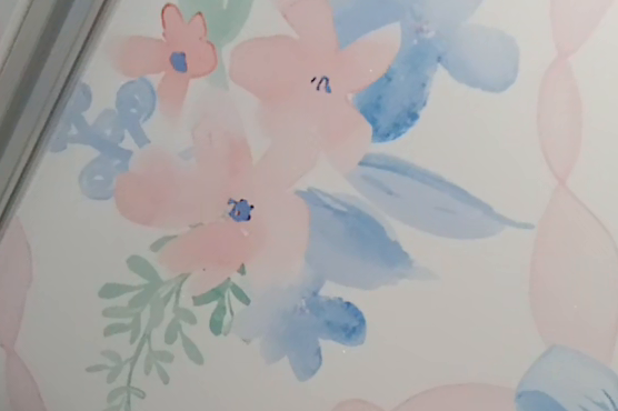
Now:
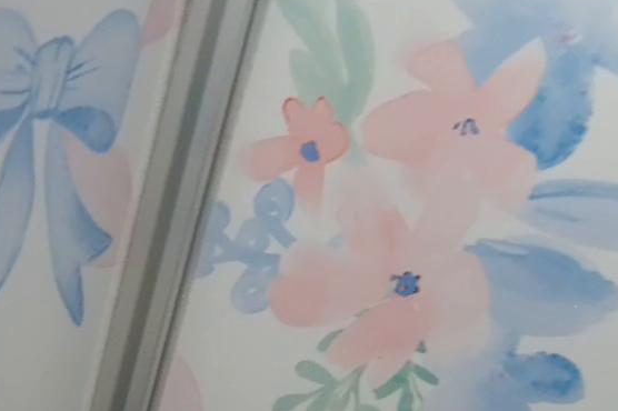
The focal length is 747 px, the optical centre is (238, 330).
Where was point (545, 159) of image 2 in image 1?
[379, 133]
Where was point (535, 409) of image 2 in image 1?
[323, 344]
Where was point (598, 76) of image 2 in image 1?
[438, 73]
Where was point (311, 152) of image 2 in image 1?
[180, 63]
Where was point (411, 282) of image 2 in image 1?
[245, 210]
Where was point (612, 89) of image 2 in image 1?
[446, 89]
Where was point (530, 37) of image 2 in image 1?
[392, 19]
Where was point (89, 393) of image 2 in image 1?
out of view
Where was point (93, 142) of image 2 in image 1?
out of view
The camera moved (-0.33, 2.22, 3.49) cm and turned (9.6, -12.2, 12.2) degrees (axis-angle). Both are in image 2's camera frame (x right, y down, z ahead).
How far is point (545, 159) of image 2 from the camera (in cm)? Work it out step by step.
In image 1: (379, 133)
Lens distortion: small, but non-square pixels can throw off triangulation
Depth by eye ≈ 37.9 cm
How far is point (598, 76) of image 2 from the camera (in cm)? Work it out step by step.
In image 1: (438, 73)
Lens distortion: small, but non-square pixels can throw off triangulation
Depth by eye ≈ 36.4 cm
